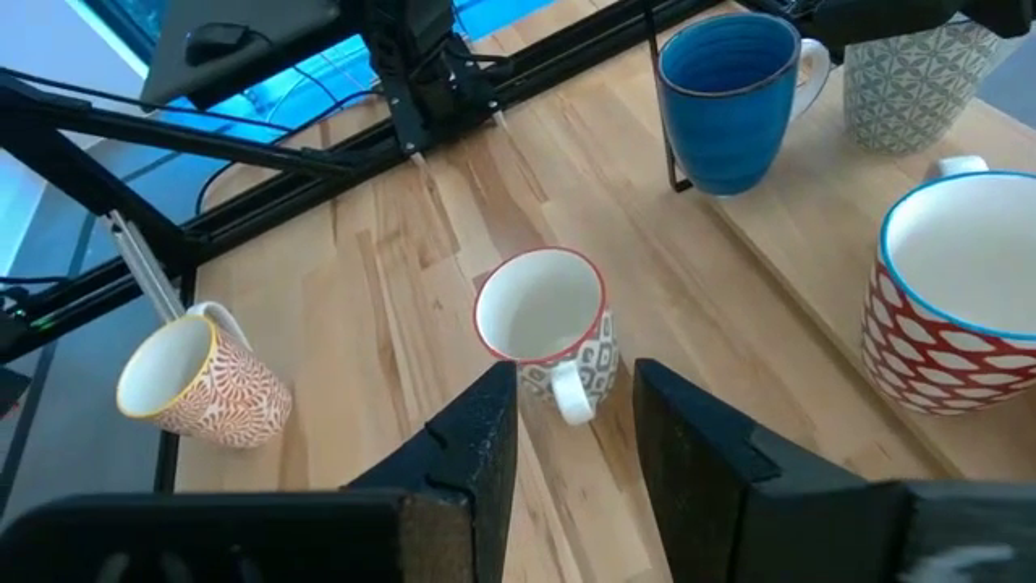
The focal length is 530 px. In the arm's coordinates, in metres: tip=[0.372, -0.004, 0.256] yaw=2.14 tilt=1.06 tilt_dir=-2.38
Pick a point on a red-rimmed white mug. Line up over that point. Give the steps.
Red-rimmed white mug: pixel (544, 324)
Where the gripper would land: below the image
Error right in the image ≈ -0.066 m
Error up in the image ≈ 0.159 m
Image right, in the arm's axes = (cos(yaw), sin(yaw)) = (cos(2.14), sin(2.14)) = (-0.539, 0.842)
Image up, in the arm's axes = (-sin(yaw), cos(yaw)) = (-0.842, -0.539)
Move = error right * image right + error up * image up = -0.066 * (-0.539, 0.842) + 0.159 * (-0.842, -0.539) = (-0.098, -0.141) m
Goal = tip + move = (0.372, -0.004) + (-0.098, -0.141) = (0.274, -0.145) m
Distance to move = sqrt((-0.098)^2 + (-0.141)^2) = 0.172 m
Lined up already (within 0.02 m)? 0.172 >= 0.02, so no
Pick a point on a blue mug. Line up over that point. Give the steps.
Blue mug: pixel (729, 59)
Where the gripper would land: below the image
Error right in the image ≈ 0.095 m
Error up in the image ≈ 0.305 m
Image right, in the arm's axes = (cos(yaw), sin(yaw)) = (cos(2.14), sin(2.14)) = (-0.539, 0.842)
Image up, in the arm's axes = (-sin(yaw), cos(yaw)) = (-0.842, -0.539)
Move = error right * image right + error up * image up = 0.095 * (-0.539, 0.842) + 0.305 * (-0.842, -0.539) = (-0.308, -0.084) m
Goal = tip + move = (0.372, -0.004) + (-0.308, -0.084) = (0.064, -0.088) m
Distance to move = sqrt((-0.308)^2 + (-0.084)^2) = 0.319 m
Lined up already (within 0.02 m)? 0.319 >= 0.02, so no
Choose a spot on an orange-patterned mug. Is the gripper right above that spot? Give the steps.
Orange-patterned mug: pixel (199, 387)
Where the gripper would land: below the image
Error right in the image ≈ -0.316 m
Error up in the image ≈ 0.129 m
Image right, in the arm's axes = (cos(yaw), sin(yaw)) = (cos(2.14), sin(2.14)) = (-0.539, 0.842)
Image up, in the arm's axes = (-sin(yaw), cos(yaw)) = (-0.842, -0.539)
Move = error right * image right + error up * image up = -0.316 * (-0.539, 0.842) + 0.129 * (-0.842, -0.539) = (0.062, -0.336) m
Goal = tip + move = (0.372, -0.004) + (0.062, -0.336) = (0.434, -0.340) m
Distance to move = sqrt(0.062^2 + (-0.336)^2) = 0.342 m
Lined up (within 0.02 m)? 0.342 >= 0.02, so no
